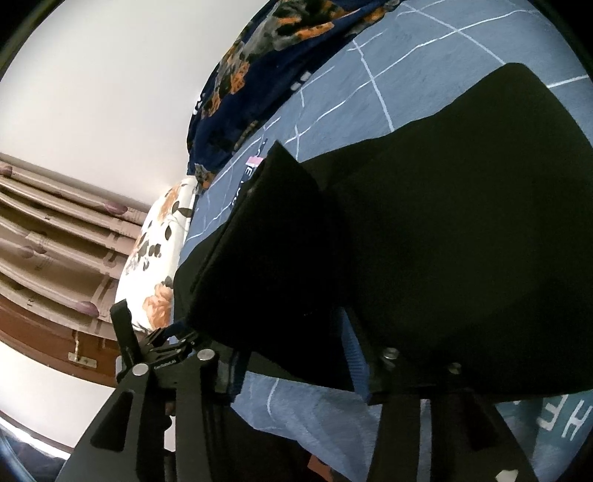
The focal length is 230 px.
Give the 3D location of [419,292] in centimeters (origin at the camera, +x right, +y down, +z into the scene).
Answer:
(6.1, 2.0, 10.0)

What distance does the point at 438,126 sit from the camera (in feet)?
0.34

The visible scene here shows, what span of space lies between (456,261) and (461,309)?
23 mm

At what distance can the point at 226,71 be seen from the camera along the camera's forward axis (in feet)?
1.24

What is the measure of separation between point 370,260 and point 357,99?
183 millimetres

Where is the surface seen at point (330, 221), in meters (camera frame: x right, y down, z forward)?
(0.023, -0.020, 0.148)

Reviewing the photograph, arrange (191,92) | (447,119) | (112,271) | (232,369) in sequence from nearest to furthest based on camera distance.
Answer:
(232,369) → (447,119) → (191,92) → (112,271)

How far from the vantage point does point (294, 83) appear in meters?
0.33

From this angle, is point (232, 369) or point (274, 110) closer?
point (232, 369)

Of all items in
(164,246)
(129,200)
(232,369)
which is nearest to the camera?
(232,369)

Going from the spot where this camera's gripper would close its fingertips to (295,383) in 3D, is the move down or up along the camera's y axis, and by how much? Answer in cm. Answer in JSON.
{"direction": "down", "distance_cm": 6.3}

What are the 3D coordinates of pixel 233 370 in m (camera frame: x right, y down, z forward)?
(-0.024, 0.046, 0.078)

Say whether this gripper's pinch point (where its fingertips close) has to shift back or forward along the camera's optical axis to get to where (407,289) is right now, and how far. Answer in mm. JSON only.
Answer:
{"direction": "back", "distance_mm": 24}

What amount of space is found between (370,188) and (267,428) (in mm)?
221

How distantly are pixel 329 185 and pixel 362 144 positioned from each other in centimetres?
4.3

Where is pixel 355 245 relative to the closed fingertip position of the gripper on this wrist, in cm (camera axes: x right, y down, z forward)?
(3.5, -4.0, 0.7)

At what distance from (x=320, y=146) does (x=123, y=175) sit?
1.05m

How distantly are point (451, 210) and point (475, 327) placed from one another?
59mm

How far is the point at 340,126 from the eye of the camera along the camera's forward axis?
20.8cm

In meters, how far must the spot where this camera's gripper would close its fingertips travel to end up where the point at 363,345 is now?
0.05

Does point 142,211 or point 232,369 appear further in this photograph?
point 142,211

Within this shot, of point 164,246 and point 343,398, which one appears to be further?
point 164,246

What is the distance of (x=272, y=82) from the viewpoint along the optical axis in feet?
1.07

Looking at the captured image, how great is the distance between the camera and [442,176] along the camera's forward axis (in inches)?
3.97

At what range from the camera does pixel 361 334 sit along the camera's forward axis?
0.299 feet

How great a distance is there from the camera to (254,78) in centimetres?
32.5

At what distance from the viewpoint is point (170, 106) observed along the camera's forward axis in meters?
0.54
